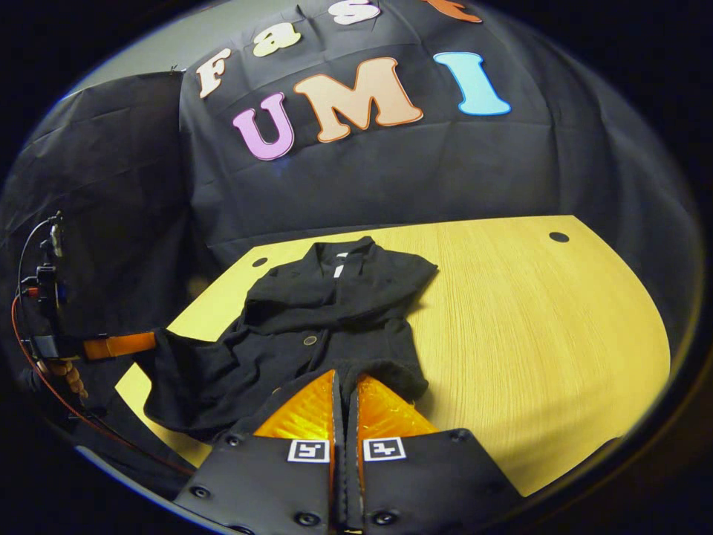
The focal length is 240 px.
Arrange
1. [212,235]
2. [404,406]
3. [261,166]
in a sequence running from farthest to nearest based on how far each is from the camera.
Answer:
[212,235]
[261,166]
[404,406]

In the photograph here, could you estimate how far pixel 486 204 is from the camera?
0.694m

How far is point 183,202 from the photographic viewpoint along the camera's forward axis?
3.237 feet

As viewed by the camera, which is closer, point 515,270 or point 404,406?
point 404,406

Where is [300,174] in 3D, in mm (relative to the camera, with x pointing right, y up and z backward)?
(-206, 412, -866)

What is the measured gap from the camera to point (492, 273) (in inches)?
16.61

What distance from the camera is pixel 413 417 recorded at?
85 millimetres

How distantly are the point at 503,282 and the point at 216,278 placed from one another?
137.1 centimetres

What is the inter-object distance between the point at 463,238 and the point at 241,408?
0.607 m

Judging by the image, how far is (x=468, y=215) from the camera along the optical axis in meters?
0.739

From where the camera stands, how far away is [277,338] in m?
0.377

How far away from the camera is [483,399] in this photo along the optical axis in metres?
0.206

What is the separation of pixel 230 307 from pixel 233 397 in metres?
0.324

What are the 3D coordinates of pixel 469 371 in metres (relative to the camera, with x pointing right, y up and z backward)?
(0.142, -0.138, -0.251)

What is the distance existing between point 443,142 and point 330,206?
49.4 centimetres

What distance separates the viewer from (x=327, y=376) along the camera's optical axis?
0.126 meters

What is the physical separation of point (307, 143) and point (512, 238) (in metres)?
0.751

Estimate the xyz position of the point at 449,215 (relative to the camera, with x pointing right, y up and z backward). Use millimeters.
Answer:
(312, 201, -766)

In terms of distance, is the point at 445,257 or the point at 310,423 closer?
the point at 310,423

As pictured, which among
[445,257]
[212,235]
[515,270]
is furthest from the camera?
[212,235]

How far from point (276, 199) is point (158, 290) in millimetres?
745

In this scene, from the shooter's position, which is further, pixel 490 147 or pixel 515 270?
pixel 490 147

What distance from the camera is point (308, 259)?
0.635 m
